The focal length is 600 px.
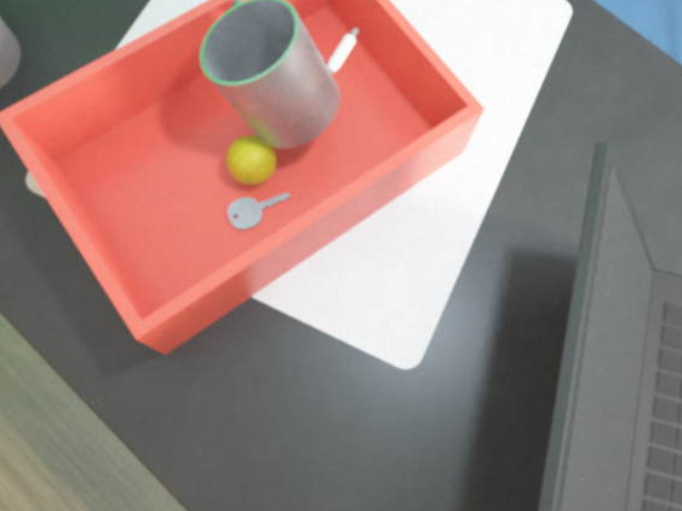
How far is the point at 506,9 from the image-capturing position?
0.569 meters

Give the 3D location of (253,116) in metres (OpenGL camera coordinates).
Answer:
(-0.063, 0.100, -0.435)

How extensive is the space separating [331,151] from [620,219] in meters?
0.245

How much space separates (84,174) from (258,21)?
0.643 ft

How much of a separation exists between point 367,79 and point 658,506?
414mm

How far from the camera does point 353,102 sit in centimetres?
53.2

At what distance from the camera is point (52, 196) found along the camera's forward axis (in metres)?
0.423

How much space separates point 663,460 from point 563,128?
0.935 feet

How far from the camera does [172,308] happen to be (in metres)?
0.402

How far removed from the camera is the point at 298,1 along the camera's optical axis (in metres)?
0.529

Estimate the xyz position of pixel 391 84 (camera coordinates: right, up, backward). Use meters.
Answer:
(0.046, 0.155, -0.538)

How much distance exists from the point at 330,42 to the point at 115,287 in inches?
11.64

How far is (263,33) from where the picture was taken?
0.456m

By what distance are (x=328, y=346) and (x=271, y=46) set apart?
239mm

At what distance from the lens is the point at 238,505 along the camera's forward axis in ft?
1.436

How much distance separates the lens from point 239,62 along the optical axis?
46.3 cm

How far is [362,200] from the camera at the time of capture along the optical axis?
45.3 centimetres

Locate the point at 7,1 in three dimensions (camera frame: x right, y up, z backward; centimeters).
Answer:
(-30.5, 23.3, -55.6)
